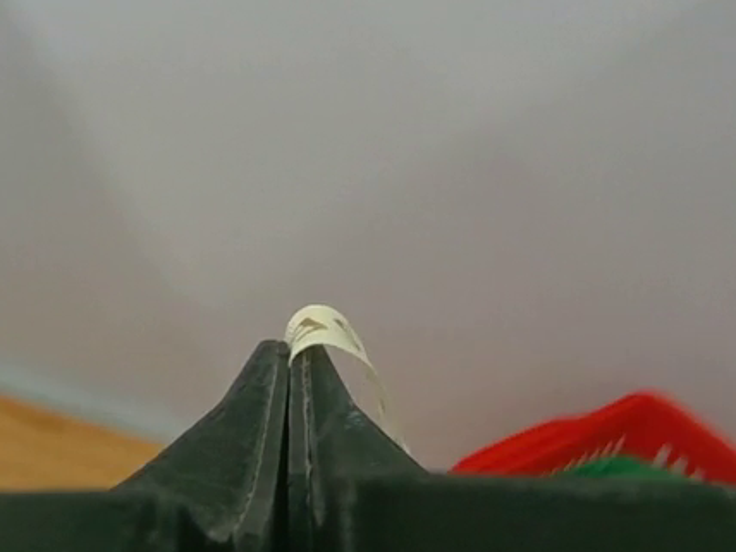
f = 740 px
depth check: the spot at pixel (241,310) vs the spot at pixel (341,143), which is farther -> spot at pixel (241,310)
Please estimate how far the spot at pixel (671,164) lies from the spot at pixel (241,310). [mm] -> 407
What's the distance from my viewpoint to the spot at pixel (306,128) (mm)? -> 631
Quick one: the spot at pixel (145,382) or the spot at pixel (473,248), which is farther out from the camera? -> spot at pixel (145,382)
